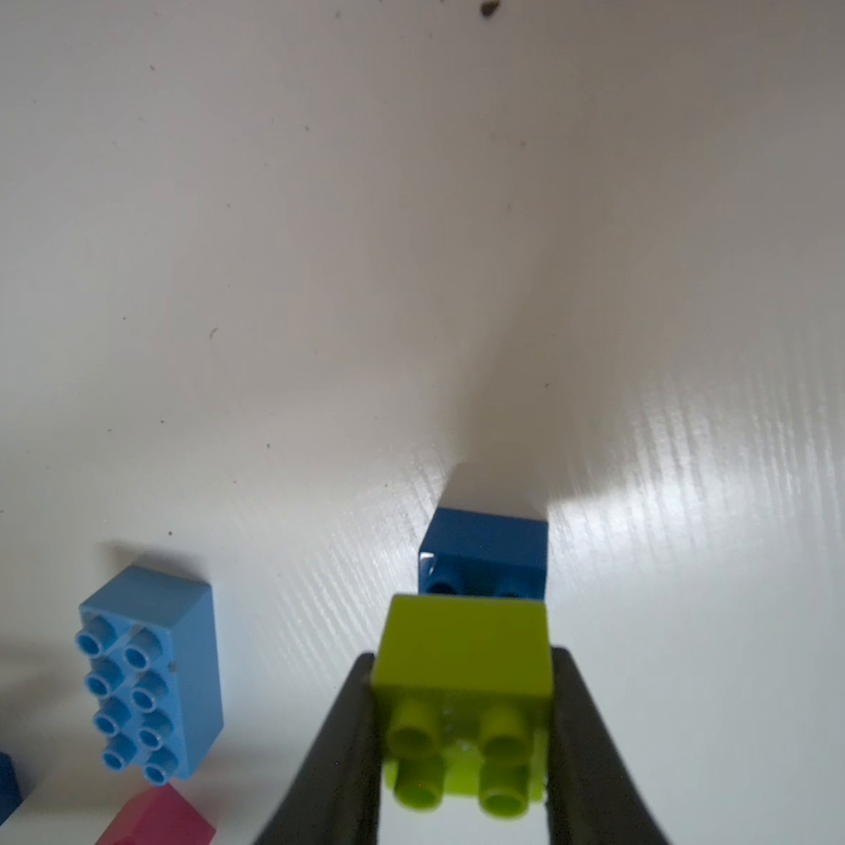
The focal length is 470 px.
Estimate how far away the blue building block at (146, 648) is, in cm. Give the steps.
Actual size ≈ 7.4 cm
Edges: (139, 567), (159, 785)
Size in the image = sqrt((159 - 139)^2 + (785 - 567)^2) = 219 px
Depth = focal length * actual size / size in the image = 470 * 7.4 / 219 = 15.9 cm
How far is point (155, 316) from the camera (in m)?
0.133
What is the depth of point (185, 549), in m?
0.158
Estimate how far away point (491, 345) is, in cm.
12.1
